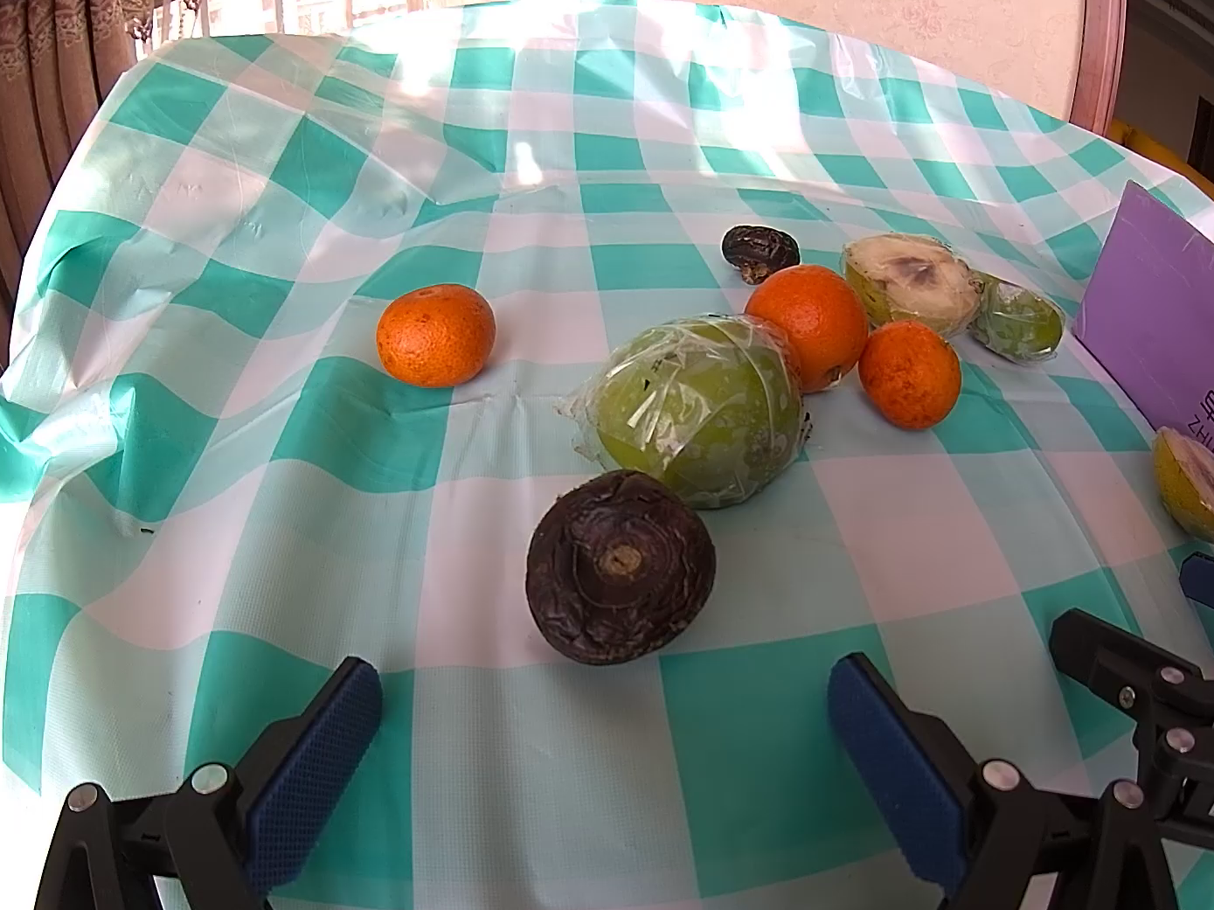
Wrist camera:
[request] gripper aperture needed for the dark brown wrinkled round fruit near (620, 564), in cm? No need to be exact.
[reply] 4 centimetres.
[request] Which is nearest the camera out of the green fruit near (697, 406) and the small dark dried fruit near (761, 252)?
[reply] The green fruit.
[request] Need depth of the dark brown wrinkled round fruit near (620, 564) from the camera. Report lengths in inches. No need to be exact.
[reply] 4 inches.
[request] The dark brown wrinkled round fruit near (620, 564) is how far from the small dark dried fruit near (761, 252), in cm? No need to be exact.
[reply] 18 centimetres.
